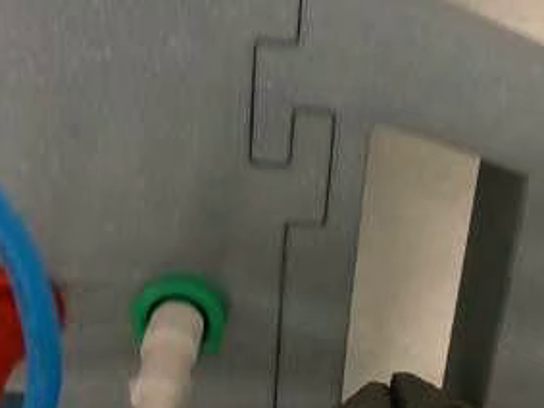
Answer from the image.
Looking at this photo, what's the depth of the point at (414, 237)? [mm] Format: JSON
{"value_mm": 206}

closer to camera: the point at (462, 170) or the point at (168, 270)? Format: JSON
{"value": "point at (168, 270)"}

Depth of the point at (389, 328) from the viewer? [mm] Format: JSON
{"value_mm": 217}

